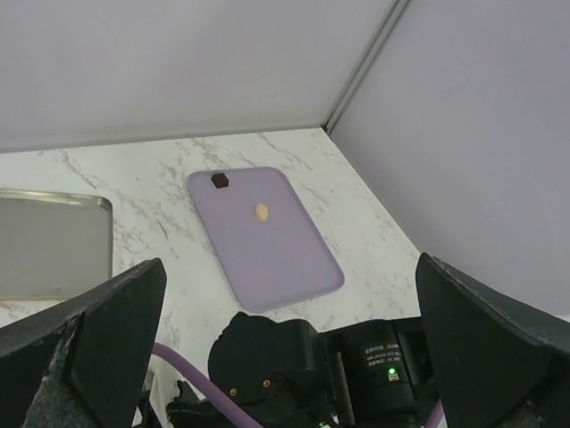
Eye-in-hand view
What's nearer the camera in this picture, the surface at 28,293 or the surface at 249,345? surface at 249,345
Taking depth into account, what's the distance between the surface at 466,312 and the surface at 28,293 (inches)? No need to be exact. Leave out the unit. 25
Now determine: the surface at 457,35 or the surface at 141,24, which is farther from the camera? surface at 457,35
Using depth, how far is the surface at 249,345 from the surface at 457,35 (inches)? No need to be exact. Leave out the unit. 32
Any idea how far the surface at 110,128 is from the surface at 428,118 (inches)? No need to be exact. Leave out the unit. 26
